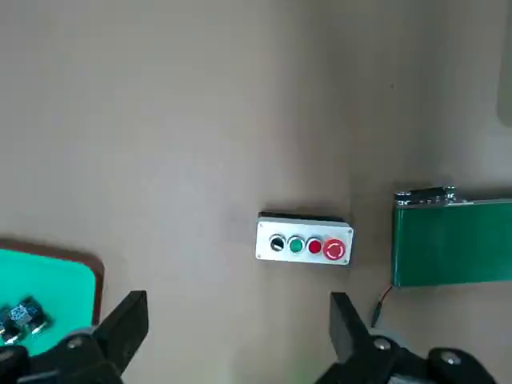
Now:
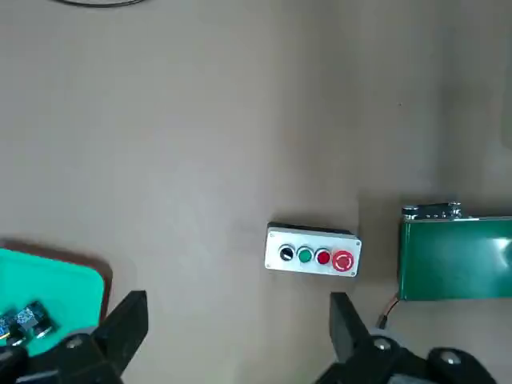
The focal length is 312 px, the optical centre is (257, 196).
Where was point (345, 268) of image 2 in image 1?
[337, 256]
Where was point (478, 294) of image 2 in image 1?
[474, 279]
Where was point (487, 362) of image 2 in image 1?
[483, 345]
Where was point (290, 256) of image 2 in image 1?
[281, 246]
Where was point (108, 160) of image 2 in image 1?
[93, 154]
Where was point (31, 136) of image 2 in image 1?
[13, 131]
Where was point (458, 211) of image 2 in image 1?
[452, 195]
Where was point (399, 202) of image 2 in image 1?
[393, 186]
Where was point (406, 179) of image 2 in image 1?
[399, 164]
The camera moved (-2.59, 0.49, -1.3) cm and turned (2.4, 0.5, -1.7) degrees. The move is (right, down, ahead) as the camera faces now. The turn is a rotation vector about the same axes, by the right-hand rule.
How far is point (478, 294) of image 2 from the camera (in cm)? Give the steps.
Match in image 1: (474, 279)
Lens distortion: small
Corrected for the turn = (474, 279) rotated by (-2.4, -0.5, 1.7) degrees = (470, 299)
Shift in x = 470 - 478 = -8 px, too small to triangulate
Depth: about 57.9 cm
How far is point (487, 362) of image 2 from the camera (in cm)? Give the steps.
Match in image 1: (483, 345)
Lens distortion: small
Corrected for the turn = (483, 345) rotated by (-2.4, -0.5, 1.7) degrees = (479, 367)
Shift in x = 479 - 487 = -8 px, too small to triangulate
Depth: about 67.3 cm
